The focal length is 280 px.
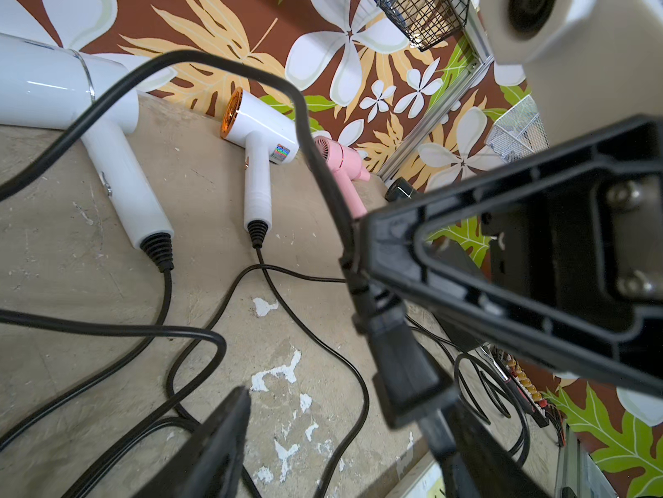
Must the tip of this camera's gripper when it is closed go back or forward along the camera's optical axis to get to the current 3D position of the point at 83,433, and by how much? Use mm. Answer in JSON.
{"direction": "forward", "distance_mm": 79}

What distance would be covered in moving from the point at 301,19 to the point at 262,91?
129 millimetres

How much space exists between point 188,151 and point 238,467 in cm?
38.4

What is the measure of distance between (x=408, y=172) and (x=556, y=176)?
84.0cm

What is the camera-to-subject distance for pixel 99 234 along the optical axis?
249 millimetres

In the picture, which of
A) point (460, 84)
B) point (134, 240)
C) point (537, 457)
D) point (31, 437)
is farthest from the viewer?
point (460, 84)

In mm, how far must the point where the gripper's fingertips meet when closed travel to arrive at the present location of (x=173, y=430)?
168

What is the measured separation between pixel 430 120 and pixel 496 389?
65.1 centimetres

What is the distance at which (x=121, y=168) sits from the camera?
258 mm

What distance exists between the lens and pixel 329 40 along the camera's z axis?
499mm

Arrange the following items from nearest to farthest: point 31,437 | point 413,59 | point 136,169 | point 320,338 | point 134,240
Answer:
point 31,437
point 134,240
point 136,169
point 320,338
point 413,59

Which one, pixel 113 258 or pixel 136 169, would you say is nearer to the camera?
pixel 113 258

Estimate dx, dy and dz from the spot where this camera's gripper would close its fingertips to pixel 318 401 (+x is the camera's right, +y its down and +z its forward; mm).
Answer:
(-17, 91, 181)

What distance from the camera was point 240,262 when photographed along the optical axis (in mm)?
322

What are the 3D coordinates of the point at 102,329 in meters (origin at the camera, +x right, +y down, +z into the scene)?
(-0.163, 0.054, 0.209)

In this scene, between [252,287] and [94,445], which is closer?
[94,445]

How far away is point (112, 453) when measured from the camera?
0.575 ft

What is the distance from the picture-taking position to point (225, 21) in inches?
16.22

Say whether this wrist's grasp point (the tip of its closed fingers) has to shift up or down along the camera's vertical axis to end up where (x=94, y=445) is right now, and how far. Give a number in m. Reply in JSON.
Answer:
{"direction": "down", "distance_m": 0.060}

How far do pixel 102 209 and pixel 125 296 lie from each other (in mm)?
86

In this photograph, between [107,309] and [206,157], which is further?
[206,157]

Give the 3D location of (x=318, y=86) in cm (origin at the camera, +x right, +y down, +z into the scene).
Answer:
(-2.5, -30.8, 56.3)

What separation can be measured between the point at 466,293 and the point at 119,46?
520 mm

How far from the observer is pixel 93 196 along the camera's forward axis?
0.873ft

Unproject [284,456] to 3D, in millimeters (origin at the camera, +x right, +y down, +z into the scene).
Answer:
(-37, 157, 230)

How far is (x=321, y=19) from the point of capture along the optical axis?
46.7 cm

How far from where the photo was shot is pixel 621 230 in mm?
66
